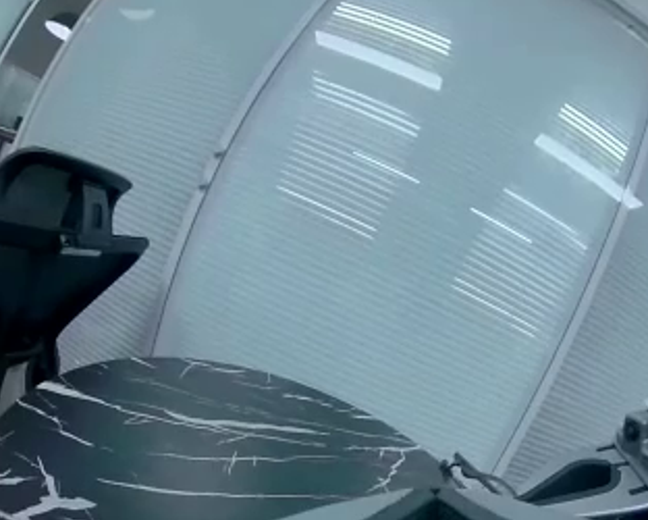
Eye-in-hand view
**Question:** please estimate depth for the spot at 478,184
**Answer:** 30.8 inches

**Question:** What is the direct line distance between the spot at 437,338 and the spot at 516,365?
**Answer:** 9.5 inches

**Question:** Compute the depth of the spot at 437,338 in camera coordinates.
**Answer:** 29.8 inches

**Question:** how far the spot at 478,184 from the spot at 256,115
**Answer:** 25.5 inches

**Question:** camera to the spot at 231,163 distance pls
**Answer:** 36.7 inches

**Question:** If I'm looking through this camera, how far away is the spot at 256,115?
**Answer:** 36.8 inches

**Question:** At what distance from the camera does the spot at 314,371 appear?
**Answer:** 32.2 inches

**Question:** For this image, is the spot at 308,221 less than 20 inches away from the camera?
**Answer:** no

